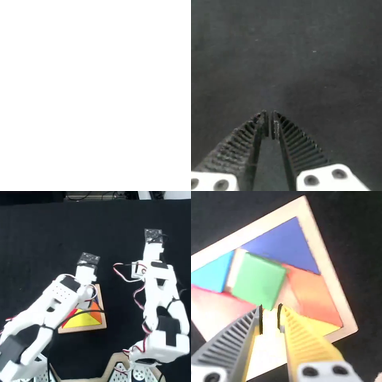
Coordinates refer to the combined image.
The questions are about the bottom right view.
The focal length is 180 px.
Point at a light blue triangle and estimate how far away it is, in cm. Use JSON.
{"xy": [208, 274], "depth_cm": 14.5}
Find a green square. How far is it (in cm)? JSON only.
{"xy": [260, 280], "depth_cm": 14.1}
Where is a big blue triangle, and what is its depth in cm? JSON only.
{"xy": [279, 246], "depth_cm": 14.1}
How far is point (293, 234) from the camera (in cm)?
13.8
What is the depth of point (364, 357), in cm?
17.5
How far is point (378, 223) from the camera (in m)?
0.141
